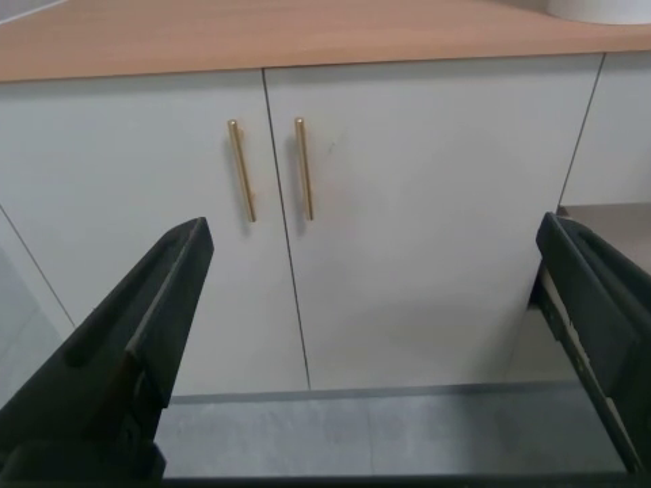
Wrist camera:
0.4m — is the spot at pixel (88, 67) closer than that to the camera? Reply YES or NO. NO.
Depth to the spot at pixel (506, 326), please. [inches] About 32.0in.
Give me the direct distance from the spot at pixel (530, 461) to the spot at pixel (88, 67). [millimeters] About 1026mm.
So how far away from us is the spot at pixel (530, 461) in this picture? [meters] About 0.888m.
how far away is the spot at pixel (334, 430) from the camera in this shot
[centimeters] About 98.3cm.
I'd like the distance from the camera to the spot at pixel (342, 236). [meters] About 0.688m.
